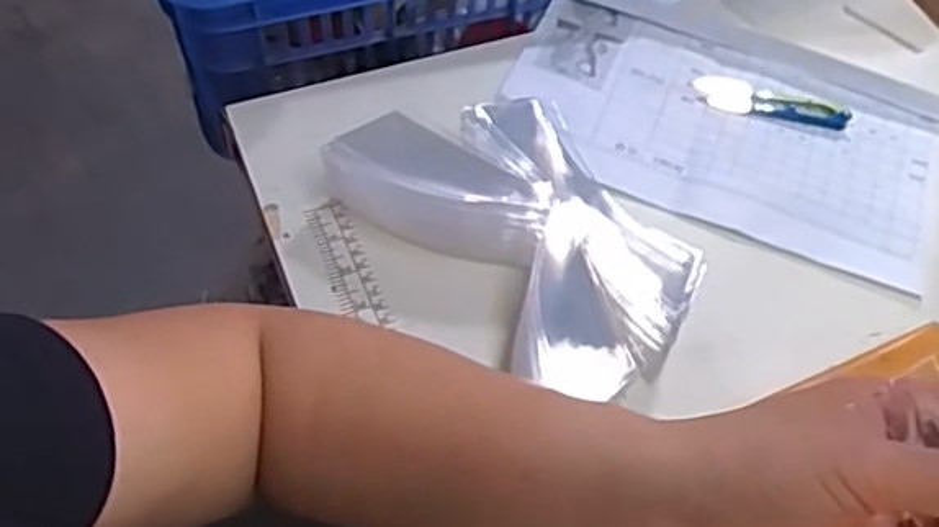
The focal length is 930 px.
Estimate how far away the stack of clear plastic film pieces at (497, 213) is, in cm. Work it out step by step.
Edge pixels: (378, 117), (655, 380)
True span ≈ 22.8 cm
Span in pixels = √((655 - 378)² + (380 - 117)²) = 382 px
Distance = focal length · true span / span in pixels = 930 · 22.8 / 382 = 55.5 cm
